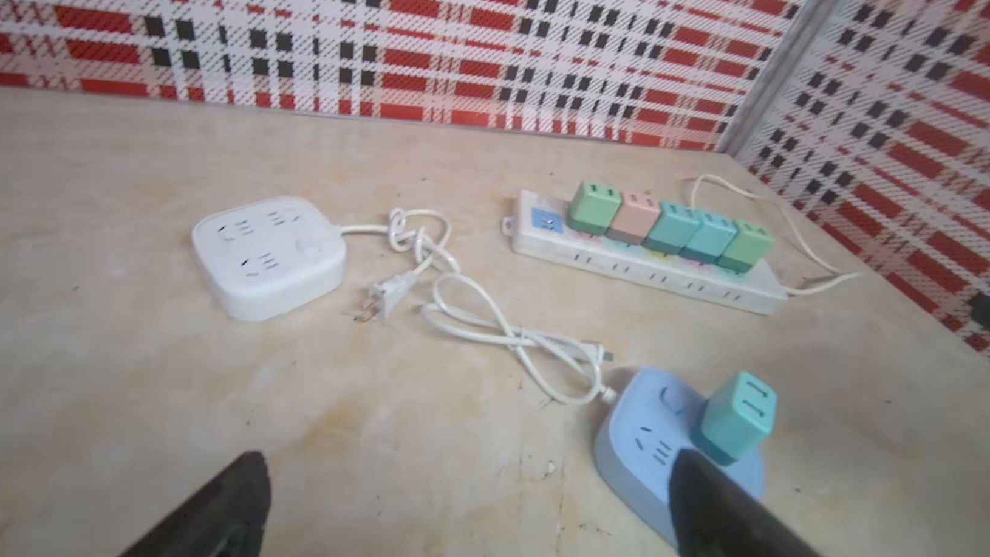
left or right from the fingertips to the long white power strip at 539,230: right
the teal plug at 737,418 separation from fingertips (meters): 0.234
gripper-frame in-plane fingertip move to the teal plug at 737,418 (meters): 0.167 right, 0.116 down
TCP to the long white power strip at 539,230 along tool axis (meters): 0.320
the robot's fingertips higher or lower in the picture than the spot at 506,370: lower
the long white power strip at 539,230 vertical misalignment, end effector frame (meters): 0.092 down
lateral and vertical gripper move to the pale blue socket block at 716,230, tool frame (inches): 10.1 right, 3.6 down
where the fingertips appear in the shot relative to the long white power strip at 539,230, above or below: below
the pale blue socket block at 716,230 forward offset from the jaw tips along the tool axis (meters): 0.317
